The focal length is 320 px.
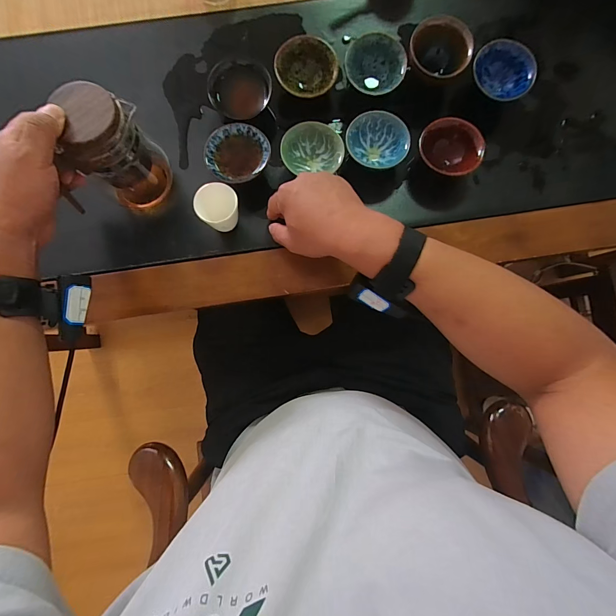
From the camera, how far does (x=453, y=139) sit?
447mm

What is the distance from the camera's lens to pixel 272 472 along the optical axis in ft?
0.991

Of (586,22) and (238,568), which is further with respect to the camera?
(586,22)

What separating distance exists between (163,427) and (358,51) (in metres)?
1.156

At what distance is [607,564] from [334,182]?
366mm

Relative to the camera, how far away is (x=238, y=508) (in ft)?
0.885

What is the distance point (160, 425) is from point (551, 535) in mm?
1143

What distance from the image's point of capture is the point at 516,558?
19.9cm

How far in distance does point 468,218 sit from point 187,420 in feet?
3.384

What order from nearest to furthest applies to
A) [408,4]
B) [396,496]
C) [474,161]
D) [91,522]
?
[396,496]
[474,161]
[408,4]
[91,522]

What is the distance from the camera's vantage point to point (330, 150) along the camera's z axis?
451mm

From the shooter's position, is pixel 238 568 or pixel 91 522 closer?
pixel 238 568

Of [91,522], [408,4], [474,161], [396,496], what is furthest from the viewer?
[91,522]

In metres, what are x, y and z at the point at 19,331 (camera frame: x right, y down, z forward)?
(-0.257, 0.021, 0.288)

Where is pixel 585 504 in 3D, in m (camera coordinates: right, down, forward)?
(0.193, 0.137, 0.224)

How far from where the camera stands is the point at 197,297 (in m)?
0.439

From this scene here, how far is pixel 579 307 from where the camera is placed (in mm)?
597

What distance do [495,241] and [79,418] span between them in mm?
1298

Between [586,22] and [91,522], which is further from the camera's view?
[91,522]

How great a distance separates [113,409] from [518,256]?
1254 millimetres

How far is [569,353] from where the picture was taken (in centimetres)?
27.2

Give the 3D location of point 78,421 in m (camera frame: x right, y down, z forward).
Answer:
(-0.771, 0.382, 1.084)

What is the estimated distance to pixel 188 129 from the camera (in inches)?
18.56
